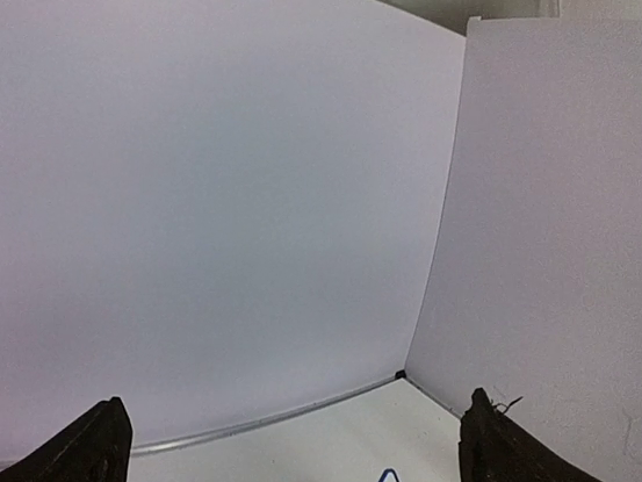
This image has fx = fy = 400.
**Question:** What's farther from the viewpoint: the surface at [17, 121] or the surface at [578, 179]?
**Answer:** the surface at [578, 179]

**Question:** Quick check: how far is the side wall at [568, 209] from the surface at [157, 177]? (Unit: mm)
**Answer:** 764 millimeters

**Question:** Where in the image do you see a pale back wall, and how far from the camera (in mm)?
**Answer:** [190, 186], 599 millimeters

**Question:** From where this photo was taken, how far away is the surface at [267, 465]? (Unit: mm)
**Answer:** 697 millimeters

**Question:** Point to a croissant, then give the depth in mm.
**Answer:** This image doesn't seem to have a croissant in it.

